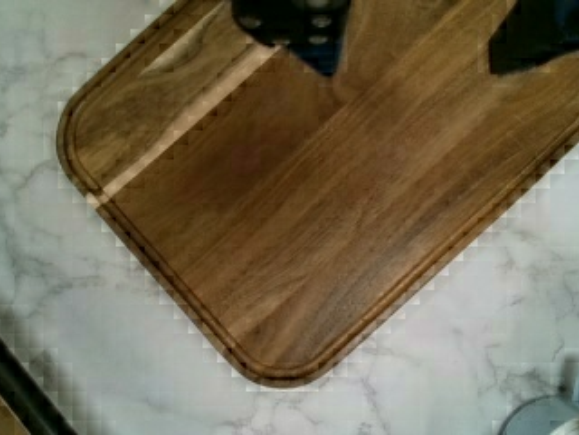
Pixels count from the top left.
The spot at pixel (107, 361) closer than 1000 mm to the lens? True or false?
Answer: True.
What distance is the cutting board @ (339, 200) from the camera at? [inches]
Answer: 17.8
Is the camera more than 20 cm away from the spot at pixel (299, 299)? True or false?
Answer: True.
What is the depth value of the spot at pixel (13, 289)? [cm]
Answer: 47.7
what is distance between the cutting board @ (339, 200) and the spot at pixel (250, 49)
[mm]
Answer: 149
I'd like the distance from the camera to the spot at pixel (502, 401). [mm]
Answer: 442
